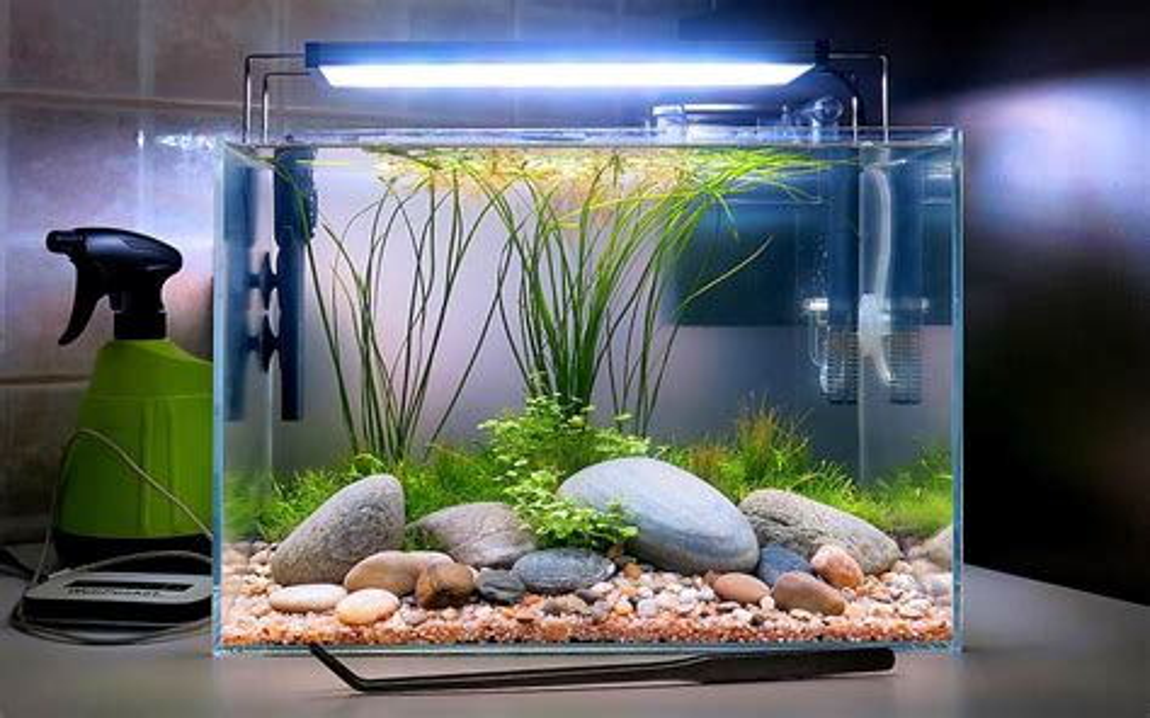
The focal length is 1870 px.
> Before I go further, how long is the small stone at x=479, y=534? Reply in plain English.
6.4 centimetres end to end.
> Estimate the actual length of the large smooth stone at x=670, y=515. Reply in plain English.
That's around 10.4 centimetres.
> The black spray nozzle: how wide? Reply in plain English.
Best guess: 8.6 centimetres.
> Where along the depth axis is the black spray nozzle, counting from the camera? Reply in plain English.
Roughly 111.9 centimetres from the viewpoint.
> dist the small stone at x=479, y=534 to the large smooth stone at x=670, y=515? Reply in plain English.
Somewhere around 10.0 centimetres.
